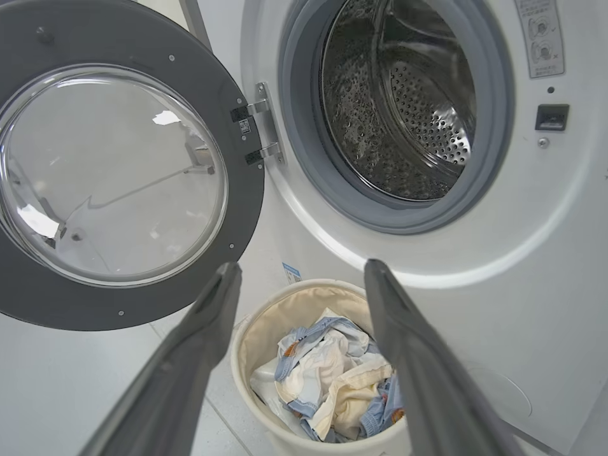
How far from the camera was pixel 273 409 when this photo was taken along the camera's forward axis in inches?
17.85

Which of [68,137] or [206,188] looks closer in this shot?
[68,137]

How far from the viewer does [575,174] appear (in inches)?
10.30

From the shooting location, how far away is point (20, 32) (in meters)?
0.333

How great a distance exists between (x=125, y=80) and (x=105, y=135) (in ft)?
0.251

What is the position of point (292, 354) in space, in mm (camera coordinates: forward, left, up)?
(477, 18, -192)

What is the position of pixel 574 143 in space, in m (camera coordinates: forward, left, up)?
(0.255, -0.226, 0.070)

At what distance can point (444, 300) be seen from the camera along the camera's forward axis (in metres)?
0.432

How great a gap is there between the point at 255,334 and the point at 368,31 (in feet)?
1.951

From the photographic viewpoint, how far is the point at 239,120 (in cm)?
51.1

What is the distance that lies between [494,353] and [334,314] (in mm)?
269

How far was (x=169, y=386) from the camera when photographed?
64 mm

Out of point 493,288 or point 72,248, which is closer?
point 493,288

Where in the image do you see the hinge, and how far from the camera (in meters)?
(270, 129), 0.550 meters

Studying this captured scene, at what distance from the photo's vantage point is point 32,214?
1.251ft

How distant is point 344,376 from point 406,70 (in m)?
0.598

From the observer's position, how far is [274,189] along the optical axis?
63.3 cm
